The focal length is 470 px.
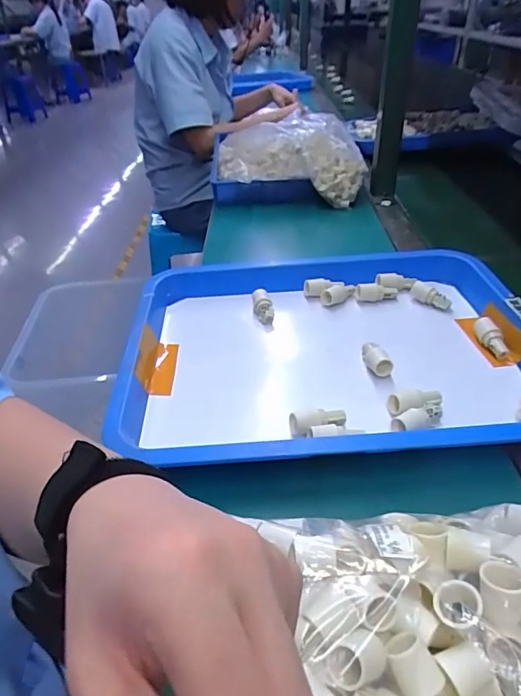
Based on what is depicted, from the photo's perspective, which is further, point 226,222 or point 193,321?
point 226,222

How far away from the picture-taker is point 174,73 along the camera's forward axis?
1.35m

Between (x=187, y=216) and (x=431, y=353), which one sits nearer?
(x=431, y=353)

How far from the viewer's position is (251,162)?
97.7 centimetres

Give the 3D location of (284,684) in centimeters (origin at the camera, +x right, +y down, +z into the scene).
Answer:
(0.6, 8.9, 12.3)

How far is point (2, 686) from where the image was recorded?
0.26 metres

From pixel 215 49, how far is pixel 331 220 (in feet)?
3.05

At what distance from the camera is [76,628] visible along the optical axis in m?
0.15

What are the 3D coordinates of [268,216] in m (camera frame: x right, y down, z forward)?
(0.016, -0.265, 0.963)

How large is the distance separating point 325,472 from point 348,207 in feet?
2.04

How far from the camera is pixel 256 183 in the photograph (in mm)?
924

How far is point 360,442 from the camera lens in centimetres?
38.1

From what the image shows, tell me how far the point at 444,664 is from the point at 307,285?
1.519 ft

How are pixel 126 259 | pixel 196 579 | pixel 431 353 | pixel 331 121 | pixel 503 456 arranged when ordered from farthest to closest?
pixel 126 259 → pixel 331 121 → pixel 431 353 → pixel 503 456 → pixel 196 579

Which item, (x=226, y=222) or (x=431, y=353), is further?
(x=226, y=222)

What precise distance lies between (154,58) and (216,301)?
3.699 ft

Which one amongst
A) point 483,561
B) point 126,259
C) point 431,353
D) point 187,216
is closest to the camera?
point 483,561

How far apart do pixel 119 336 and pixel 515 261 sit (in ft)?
3.89

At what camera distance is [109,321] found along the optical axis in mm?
1552

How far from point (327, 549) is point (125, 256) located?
2513mm

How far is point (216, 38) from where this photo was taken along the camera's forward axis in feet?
4.99

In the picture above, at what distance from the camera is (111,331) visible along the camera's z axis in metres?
1.56

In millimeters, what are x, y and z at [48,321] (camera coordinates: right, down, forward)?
(-702, -86, 1560)
